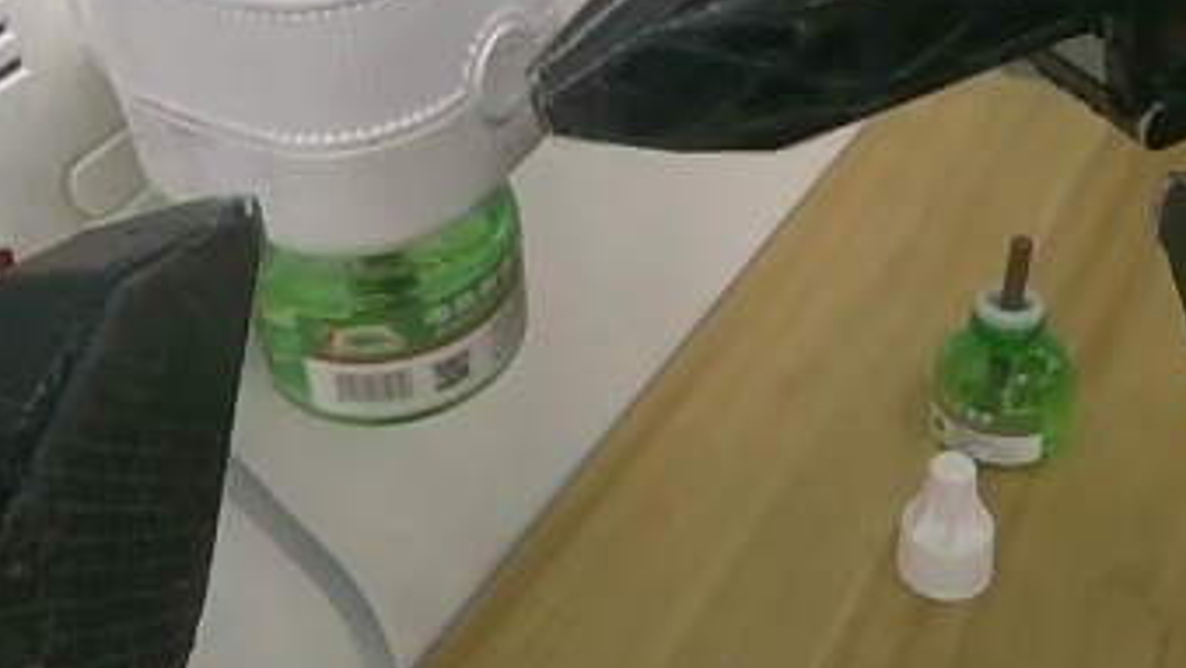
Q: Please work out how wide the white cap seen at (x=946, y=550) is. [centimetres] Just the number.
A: 2.6
